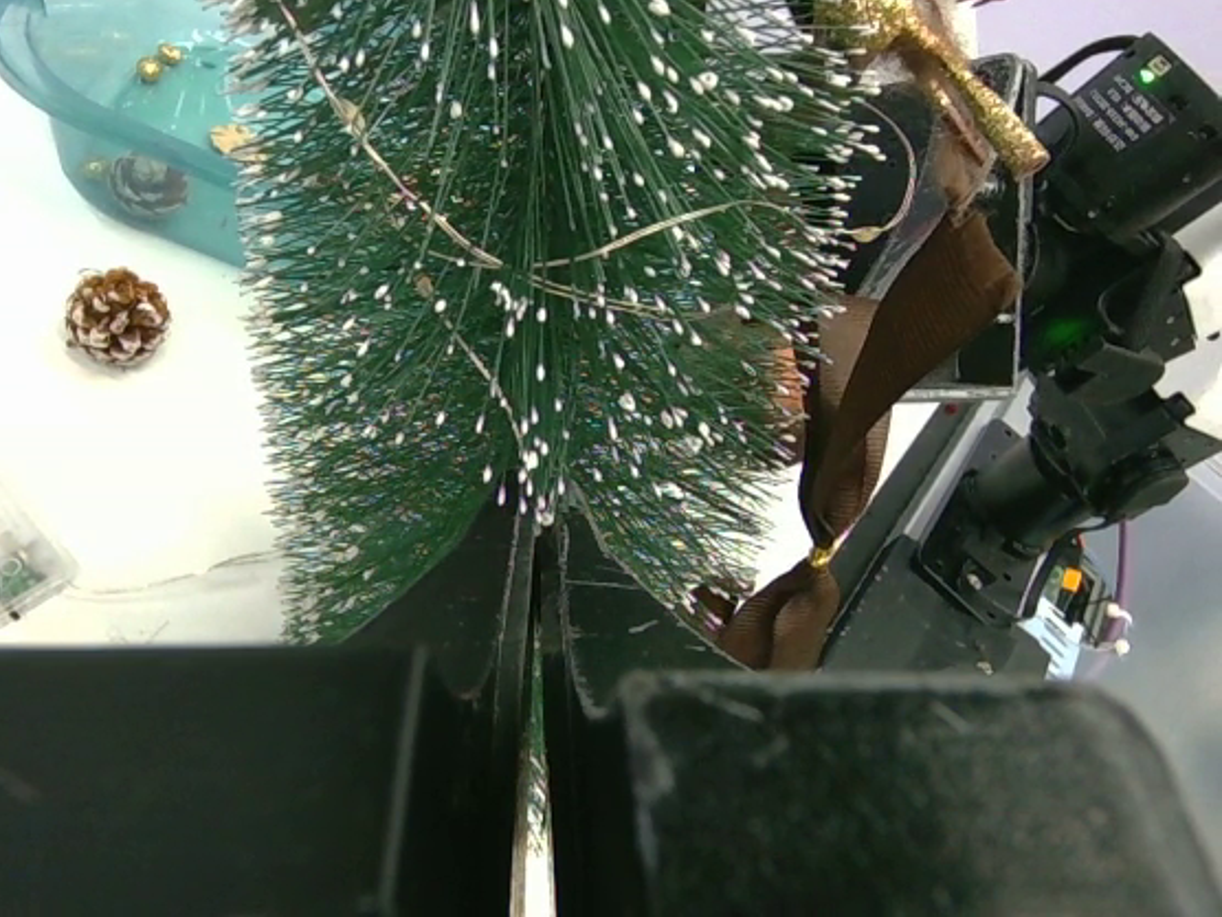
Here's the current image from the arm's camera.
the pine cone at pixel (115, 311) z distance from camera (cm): 38.0
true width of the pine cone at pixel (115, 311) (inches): 1.6
